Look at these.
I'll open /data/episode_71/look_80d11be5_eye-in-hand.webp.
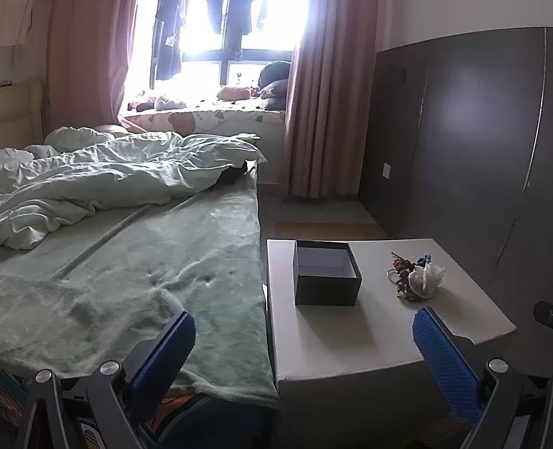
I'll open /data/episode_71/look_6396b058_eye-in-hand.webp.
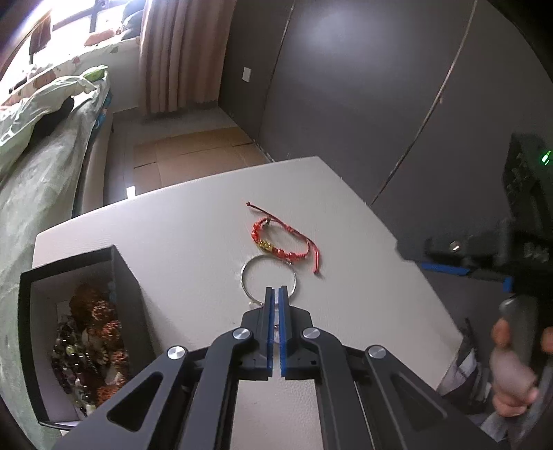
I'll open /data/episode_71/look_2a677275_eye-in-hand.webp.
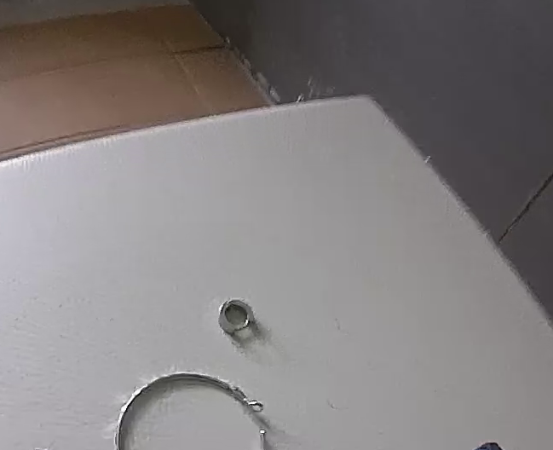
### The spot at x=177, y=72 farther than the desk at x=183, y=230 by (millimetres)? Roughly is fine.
860 millimeters

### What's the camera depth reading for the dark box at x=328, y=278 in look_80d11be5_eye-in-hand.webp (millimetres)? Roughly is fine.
418 millimeters

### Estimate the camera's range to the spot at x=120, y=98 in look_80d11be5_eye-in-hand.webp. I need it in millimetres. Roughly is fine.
1578 millimeters

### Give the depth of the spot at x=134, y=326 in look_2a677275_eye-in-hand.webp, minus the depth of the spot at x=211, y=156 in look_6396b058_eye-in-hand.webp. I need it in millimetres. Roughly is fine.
-825 millimeters

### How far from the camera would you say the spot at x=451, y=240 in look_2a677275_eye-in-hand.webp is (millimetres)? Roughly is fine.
259 millimeters

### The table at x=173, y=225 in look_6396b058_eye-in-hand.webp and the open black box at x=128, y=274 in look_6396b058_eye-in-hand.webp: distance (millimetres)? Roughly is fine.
82 millimeters

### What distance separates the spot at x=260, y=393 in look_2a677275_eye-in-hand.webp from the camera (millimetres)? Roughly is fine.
183 millimeters

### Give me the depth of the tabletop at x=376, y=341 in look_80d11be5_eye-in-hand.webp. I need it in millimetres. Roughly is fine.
364 millimeters

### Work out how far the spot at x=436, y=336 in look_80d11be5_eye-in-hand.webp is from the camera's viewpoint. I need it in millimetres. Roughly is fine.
85 millimeters

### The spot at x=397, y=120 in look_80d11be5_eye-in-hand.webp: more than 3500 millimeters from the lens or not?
no

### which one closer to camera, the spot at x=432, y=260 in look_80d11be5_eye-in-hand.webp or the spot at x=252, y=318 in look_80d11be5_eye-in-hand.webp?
the spot at x=252, y=318 in look_80d11be5_eye-in-hand.webp

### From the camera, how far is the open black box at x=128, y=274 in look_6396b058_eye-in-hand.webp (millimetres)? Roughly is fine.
129 millimeters

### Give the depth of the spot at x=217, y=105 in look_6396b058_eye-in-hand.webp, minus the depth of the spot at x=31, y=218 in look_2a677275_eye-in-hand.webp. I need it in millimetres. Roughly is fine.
1208 millimeters

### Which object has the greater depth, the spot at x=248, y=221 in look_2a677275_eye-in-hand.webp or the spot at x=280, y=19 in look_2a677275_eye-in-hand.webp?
the spot at x=280, y=19 in look_2a677275_eye-in-hand.webp

